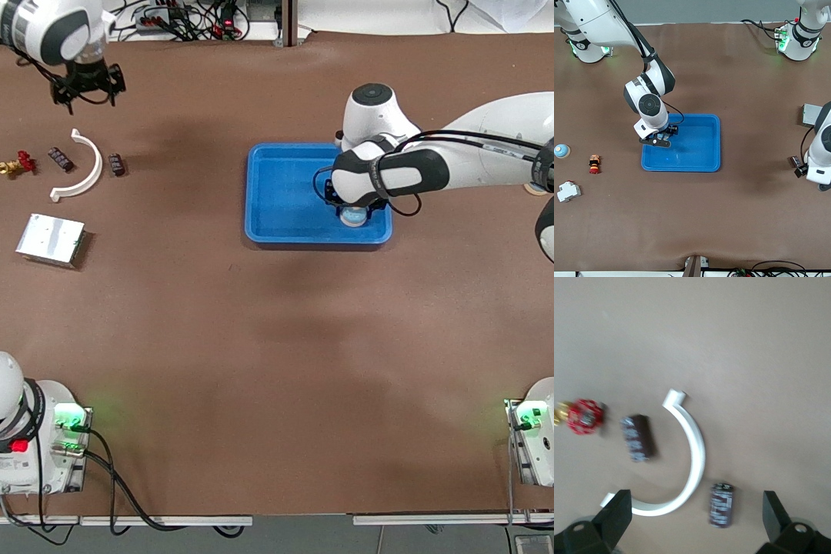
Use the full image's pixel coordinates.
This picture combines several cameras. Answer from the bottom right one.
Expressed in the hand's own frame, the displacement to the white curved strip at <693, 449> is one centimetre left, one centimetre up and eleven centimetres forward.
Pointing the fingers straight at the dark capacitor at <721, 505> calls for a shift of two centimetres right and five centimetres down.
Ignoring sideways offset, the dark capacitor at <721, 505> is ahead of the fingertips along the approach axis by ten centimetres.
